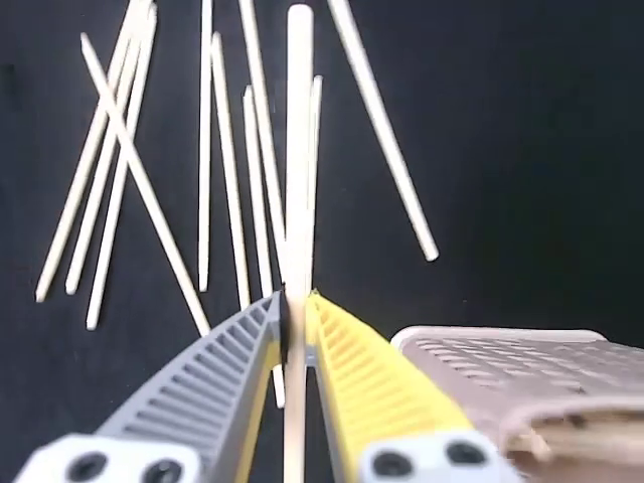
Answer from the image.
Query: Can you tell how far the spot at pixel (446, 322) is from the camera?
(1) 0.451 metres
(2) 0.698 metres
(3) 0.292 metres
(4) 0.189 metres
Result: 3
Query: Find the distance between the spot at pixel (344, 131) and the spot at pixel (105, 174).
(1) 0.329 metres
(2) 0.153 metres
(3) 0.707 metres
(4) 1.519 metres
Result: 2
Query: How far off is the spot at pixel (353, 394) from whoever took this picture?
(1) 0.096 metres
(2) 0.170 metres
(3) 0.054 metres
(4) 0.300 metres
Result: 1
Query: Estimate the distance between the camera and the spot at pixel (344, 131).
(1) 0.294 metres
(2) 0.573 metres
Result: 1
